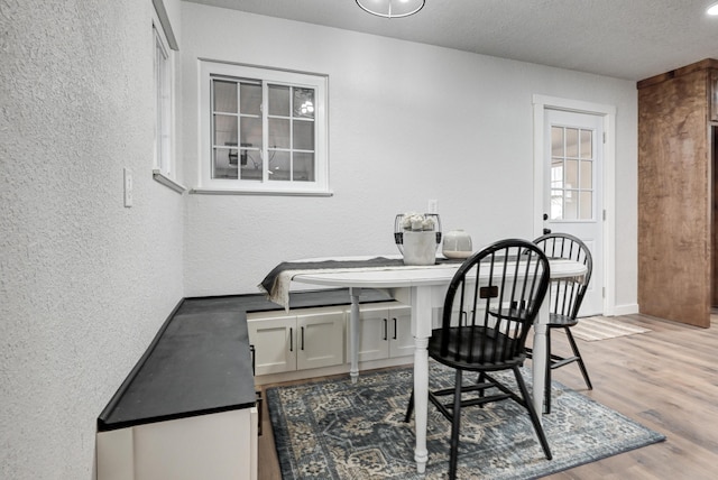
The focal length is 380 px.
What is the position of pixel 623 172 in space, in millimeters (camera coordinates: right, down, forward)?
(2878, -739, 4117)

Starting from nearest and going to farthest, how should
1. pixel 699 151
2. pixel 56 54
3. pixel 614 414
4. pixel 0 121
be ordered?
1. pixel 0 121
2. pixel 56 54
3. pixel 614 414
4. pixel 699 151

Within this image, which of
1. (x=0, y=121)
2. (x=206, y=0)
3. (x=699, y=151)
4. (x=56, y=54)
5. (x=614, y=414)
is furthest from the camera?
(x=699, y=151)

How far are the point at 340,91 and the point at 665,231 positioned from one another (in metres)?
3.65

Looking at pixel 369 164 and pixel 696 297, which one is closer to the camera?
pixel 369 164

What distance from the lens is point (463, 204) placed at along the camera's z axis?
3.44m

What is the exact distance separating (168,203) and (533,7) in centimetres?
282

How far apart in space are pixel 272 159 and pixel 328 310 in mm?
1266

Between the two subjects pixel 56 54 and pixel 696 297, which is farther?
pixel 696 297

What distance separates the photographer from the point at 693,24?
296 cm

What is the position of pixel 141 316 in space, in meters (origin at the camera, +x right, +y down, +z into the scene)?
(-0.88, 0.31, 1.53)

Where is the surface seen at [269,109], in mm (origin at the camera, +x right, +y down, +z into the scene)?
(-691, -1013, 2930)

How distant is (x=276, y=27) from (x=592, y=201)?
11.7 feet

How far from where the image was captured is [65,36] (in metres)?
0.85

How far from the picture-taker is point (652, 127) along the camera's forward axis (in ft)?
13.3

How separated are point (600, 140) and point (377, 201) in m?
2.69

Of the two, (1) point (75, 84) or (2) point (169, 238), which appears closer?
(1) point (75, 84)

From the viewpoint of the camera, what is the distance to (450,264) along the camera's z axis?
6.28 ft

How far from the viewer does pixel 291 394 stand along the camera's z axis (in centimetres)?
223

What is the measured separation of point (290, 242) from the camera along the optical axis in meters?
2.93

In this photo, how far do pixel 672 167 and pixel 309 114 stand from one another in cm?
372

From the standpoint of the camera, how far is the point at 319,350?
8.11 feet

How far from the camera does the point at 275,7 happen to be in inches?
106
